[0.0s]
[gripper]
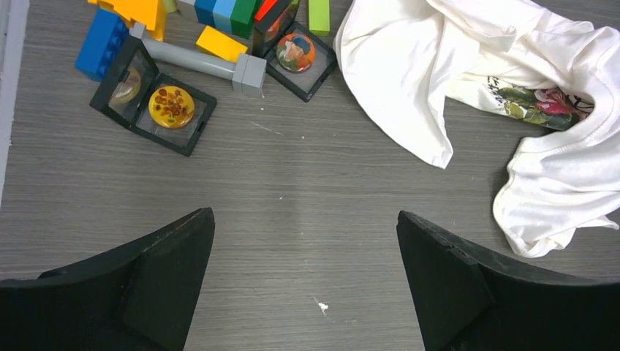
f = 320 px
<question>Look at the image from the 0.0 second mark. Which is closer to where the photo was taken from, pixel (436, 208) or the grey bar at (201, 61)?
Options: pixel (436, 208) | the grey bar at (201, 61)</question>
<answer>the grey bar at (201, 61)</answer>
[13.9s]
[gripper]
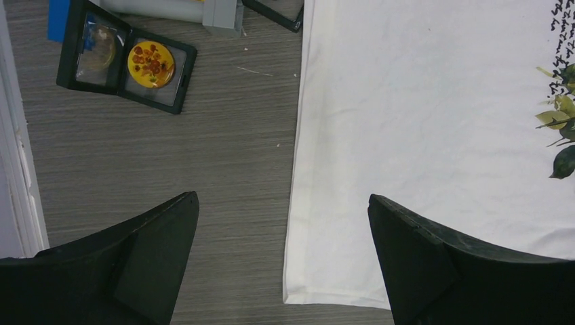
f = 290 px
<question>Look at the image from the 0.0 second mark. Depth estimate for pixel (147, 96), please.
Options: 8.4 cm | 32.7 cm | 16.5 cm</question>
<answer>32.7 cm</answer>
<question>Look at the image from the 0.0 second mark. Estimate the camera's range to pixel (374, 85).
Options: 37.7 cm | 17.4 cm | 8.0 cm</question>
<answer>37.7 cm</answer>
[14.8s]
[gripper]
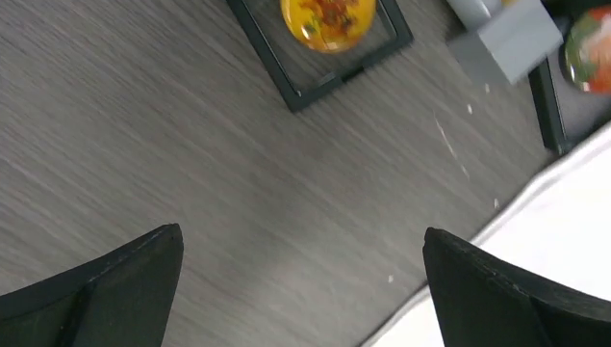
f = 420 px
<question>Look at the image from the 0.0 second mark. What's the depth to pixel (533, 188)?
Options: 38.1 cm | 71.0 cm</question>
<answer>38.1 cm</answer>
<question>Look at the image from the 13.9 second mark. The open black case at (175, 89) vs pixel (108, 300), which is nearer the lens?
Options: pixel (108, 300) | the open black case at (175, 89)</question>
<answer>pixel (108, 300)</answer>
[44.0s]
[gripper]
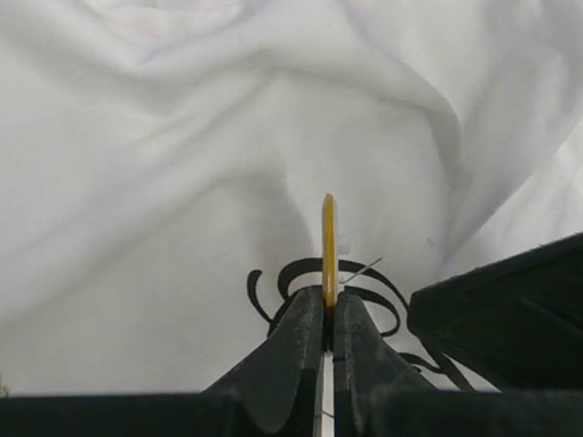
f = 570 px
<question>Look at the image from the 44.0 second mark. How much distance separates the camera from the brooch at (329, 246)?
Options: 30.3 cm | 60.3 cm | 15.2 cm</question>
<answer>15.2 cm</answer>
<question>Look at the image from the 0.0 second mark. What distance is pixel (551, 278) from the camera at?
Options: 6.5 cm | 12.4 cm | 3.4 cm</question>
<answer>6.5 cm</answer>
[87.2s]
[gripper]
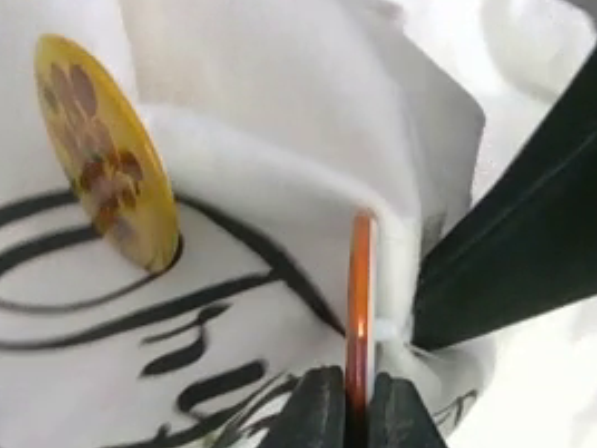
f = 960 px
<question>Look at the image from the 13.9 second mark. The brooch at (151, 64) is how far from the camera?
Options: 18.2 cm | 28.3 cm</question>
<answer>28.3 cm</answer>
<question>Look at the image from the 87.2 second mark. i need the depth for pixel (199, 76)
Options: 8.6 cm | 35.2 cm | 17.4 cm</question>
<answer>17.4 cm</answer>
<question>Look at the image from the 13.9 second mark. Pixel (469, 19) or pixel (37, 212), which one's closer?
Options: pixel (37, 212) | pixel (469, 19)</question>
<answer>pixel (469, 19)</answer>
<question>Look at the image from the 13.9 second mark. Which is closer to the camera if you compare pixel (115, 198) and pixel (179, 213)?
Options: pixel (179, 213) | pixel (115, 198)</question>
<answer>pixel (179, 213)</answer>
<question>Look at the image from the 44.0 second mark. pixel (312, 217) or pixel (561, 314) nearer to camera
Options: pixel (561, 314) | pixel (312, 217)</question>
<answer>pixel (561, 314)</answer>
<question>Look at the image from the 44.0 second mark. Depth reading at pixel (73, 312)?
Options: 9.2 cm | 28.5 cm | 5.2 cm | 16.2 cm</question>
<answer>16.2 cm</answer>
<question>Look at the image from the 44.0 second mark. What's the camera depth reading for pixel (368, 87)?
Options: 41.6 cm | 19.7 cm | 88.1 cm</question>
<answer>19.7 cm</answer>
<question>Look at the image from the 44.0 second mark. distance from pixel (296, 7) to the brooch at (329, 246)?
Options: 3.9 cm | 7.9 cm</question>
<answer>7.9 cm</answer>
